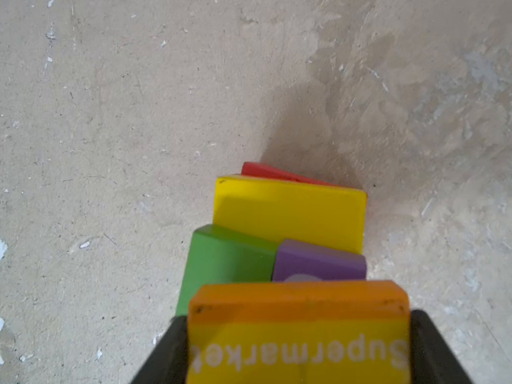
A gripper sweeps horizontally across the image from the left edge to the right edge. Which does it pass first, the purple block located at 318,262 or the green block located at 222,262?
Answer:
the green block
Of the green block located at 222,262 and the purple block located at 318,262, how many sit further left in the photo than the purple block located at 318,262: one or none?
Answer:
one
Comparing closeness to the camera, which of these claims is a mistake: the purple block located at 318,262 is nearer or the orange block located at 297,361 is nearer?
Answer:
the purple block is nearer
